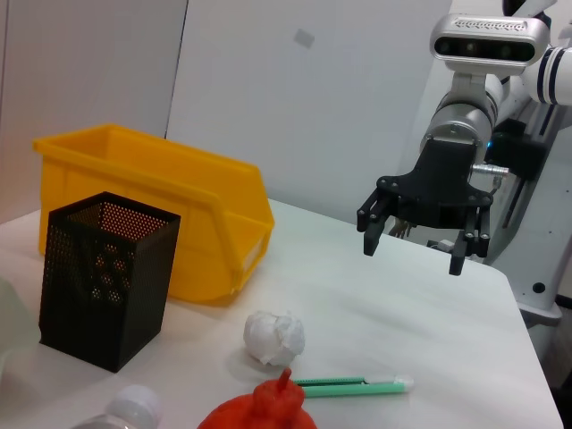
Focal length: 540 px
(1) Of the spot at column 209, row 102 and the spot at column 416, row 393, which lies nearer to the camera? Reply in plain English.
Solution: From the camera's viewpoint, the closer of the spot at column 209, row 102 and the spot at column 416, row 393 is the spot at column 416, row 393.
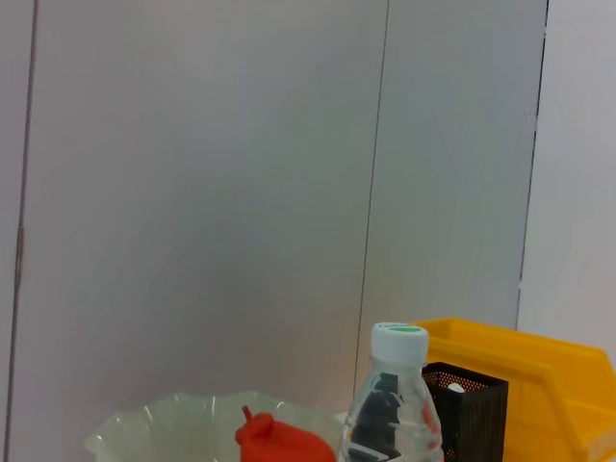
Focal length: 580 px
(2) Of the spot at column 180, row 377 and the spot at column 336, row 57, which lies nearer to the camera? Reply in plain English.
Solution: From the camera's viewpoint, the closer of the spot at column 180, row 377 and the spot at column 336, row 57 is the spot at column 180, row 377.
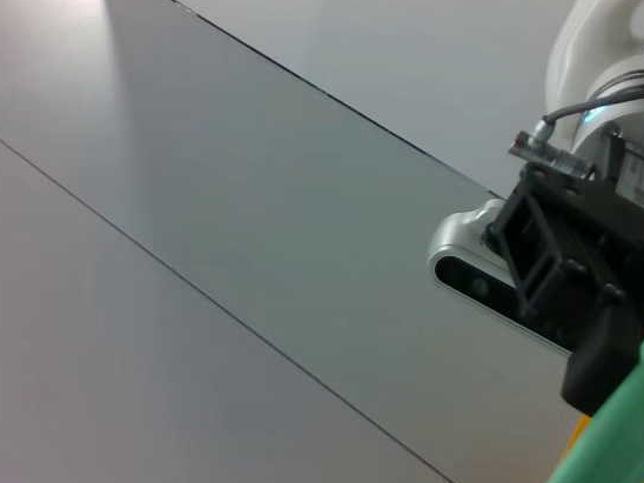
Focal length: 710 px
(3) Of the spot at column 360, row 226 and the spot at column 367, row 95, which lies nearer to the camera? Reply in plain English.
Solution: From the camera's viewpoint, the closer of the spot at column 360, row 226 and the spot at column 367, row 95 is the spot at column 360, row 226.
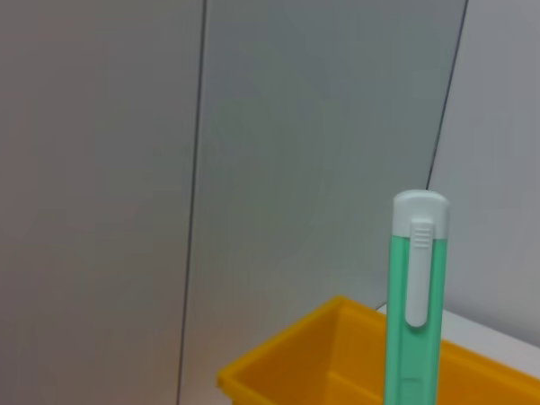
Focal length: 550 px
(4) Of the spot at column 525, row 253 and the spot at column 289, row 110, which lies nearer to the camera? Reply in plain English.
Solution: From the camera's viewpoint, the closer of the spot at column 525, row 253 and the spot at column 289, row 110 is the spot at column 289, row 110.
